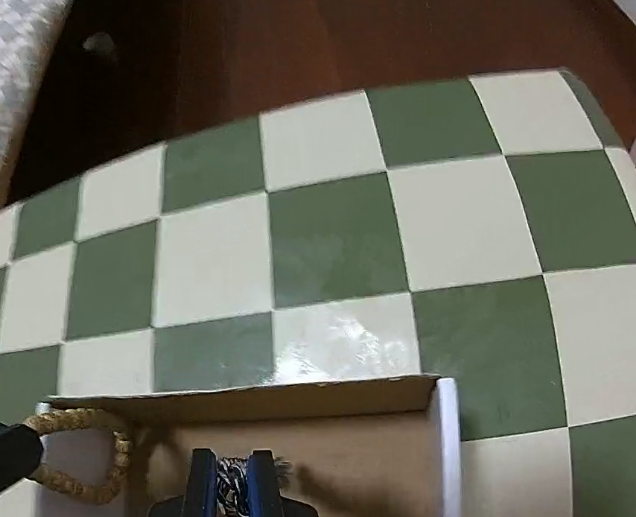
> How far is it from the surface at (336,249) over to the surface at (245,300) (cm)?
5.9 centimeters
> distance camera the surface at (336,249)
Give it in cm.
26.0 centimeters
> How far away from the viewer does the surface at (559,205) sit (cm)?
24.5 centimeters
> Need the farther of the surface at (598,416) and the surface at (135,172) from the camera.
the surface at (135,172)
